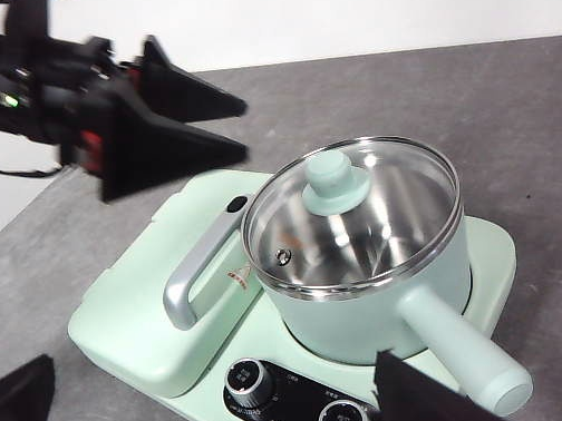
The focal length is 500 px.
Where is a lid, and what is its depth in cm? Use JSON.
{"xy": [359, 212], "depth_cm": 34.4}
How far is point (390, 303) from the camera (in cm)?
31.9
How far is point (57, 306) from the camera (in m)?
0.69
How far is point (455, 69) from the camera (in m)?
0.67
